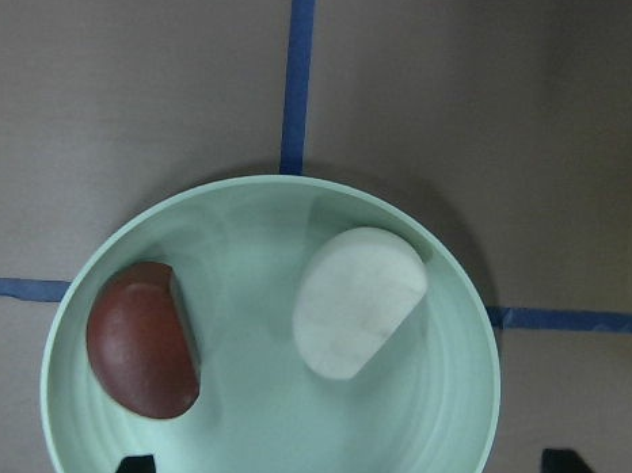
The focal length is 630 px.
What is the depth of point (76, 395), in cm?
28.1
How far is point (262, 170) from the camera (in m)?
0.278
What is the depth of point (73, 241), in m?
0.282
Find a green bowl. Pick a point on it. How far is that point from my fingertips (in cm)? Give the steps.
Where the fingertips would meet: pixel (344, 470), depth ≈ 16.0 cm
Green bowl: pixel (289, 466), depth ≈ 30.4 cm
Ahead = object depth − fingertip depth = 30.4 − 16.0 = 14.4 cm
Right of the fingertips ≈ -1.5 cm
Down from the fingertips ≈ 5.0 cm
Total distance = √(ahead² + right² + down²) = √(14.4² + (-1.5)² + 5.0²) = 15.3 cm
